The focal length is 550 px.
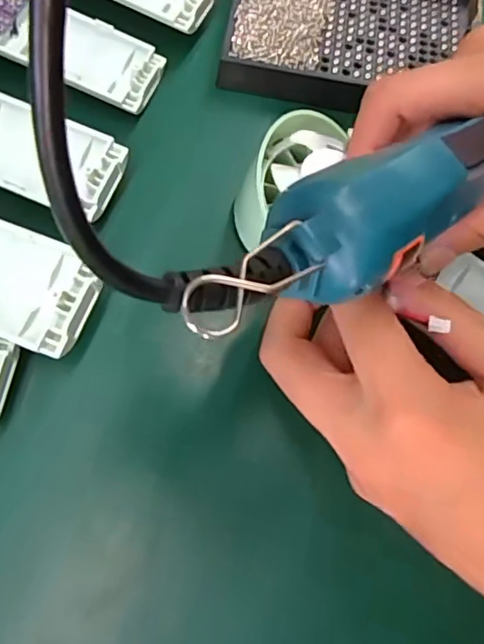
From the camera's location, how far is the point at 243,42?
271 millimetres

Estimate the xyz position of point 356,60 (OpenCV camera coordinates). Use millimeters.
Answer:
(63, -145, 283)

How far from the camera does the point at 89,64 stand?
275 millimetres

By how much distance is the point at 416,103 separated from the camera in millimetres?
196

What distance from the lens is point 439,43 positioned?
0.956 feet

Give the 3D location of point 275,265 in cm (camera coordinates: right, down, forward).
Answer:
(0.8, -1.6, 13.9)

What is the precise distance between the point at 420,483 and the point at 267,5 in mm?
239

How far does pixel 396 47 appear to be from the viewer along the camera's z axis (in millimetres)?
287

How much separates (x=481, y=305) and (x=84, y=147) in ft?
0.648

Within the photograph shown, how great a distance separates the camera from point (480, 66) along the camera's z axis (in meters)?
0.186

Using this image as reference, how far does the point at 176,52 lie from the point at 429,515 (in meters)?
0.241

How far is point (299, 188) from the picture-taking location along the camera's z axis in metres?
0.149

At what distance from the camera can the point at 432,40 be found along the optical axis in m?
0.291

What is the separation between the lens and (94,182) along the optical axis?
24.2cm

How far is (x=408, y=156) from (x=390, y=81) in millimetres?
65

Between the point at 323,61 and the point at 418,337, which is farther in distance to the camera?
the point at 323,61

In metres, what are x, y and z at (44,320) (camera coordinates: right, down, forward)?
(-0.079, -0.003, 0.220)

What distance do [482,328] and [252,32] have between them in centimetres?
18.6

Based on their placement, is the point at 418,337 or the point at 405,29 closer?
the point at 418,337

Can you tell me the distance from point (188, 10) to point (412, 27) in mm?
128
